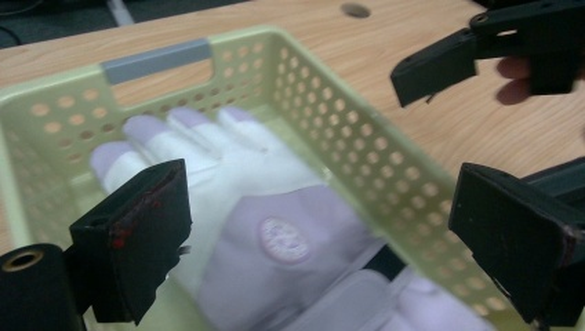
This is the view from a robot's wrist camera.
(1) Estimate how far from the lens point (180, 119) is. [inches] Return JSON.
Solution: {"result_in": 8}
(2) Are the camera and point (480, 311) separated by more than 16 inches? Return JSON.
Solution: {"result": false}
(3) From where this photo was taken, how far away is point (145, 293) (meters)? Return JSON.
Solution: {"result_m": 0.07}
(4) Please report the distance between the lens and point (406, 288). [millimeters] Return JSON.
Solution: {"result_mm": 156}
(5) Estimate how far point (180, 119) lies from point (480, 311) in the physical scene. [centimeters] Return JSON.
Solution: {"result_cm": 24}
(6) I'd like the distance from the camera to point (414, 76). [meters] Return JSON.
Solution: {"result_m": 0.15}
